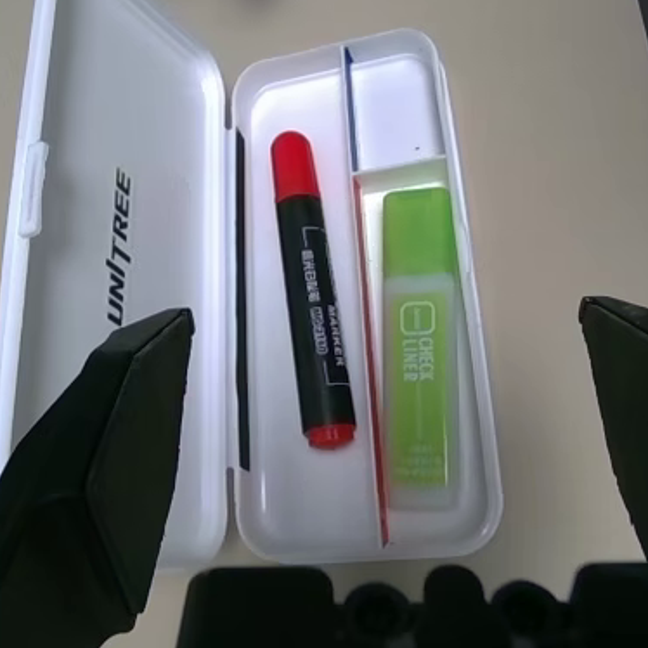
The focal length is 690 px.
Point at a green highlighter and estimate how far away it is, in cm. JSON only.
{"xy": [421, 252], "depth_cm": 23.8}
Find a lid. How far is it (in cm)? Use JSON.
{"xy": [120, 222], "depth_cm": 21.9}
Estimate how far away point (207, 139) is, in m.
0.27
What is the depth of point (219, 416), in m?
0.24
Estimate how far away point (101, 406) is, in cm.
9.0
